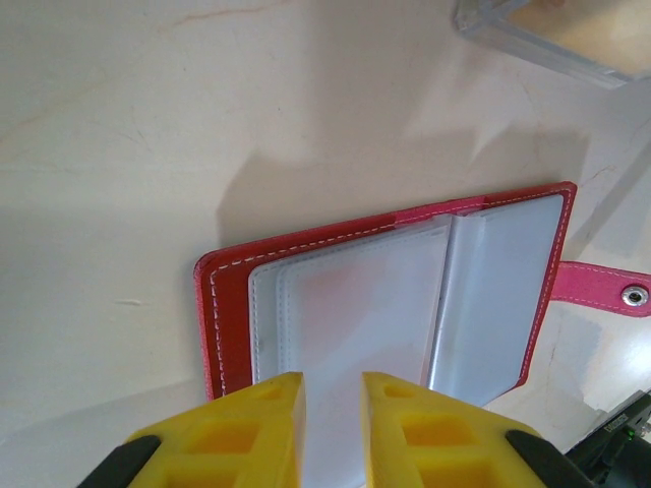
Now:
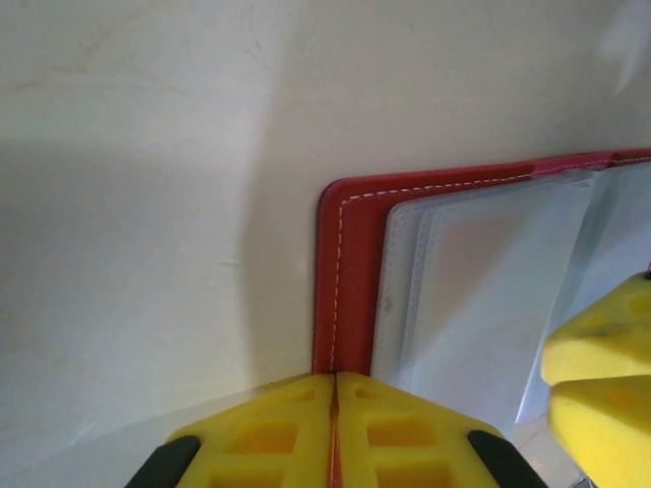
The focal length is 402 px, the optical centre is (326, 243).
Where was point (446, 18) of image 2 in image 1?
[310, 101]
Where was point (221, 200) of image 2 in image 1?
[115, 253]
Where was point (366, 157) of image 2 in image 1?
[247, 212]
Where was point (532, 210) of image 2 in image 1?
[410, 249]
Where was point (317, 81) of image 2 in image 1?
[195, 157]
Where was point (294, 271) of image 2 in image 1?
[188, 307]
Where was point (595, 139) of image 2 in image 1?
[476, 185]
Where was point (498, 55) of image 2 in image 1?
[366, 124]
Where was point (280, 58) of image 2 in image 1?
[159, 142]
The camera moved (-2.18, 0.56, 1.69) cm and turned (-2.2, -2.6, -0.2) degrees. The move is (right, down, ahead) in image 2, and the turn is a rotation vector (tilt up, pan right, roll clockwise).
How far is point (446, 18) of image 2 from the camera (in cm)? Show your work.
In image 1: (310, 101)
Lens distortion: small
Without the rotation = (310, 101) rotated by (2.2, 2.6, 0.2) degrees = (329, 83)
Parallax in x = 329 - 446 = -117 px
Pixels from centre = 329 - 326 = 3 px
Depth = (focal length * move right - pixels from centre * move ahead) / parallax = (402 * (-2.18) - 3 * 1.69) / (-117) = (-876.36 - 5.07) / (-117) = -881.43 / (-117) = 7.5 cm
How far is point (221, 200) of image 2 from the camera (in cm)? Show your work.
In image 1: (115, 253)
Lens distortion: small
Without the rotation = (115, 253) rotated by (2.2, 2.6, 0.2) degrees = (138, 237)
Parallax in x = 138 - 221 = -83 px
Pixels from centre = 138 - 326 = -188 px
Depth = (focal length * move right - pixels from centre * move ahead) / parallax = (402 * (-2.18) - (-188) * 1.69) / (-83) = (-876.36 - (-317.72)) / (-83) = -558.64 / (-83) = 6.7 cm
